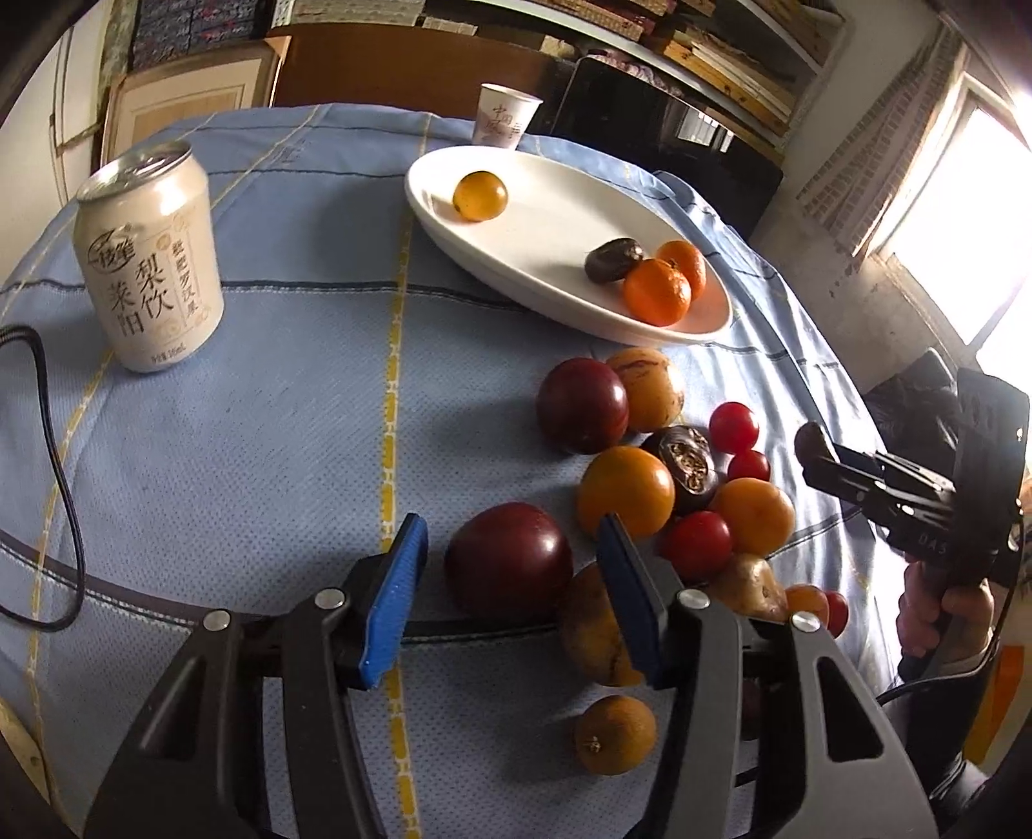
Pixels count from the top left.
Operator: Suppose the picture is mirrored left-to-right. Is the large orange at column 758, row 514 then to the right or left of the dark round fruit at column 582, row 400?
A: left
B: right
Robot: A
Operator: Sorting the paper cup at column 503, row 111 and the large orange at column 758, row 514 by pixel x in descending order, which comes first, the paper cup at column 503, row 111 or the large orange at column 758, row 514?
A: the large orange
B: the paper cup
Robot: A
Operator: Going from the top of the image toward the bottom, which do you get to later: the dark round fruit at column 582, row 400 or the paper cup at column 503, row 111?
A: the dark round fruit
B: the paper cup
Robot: A
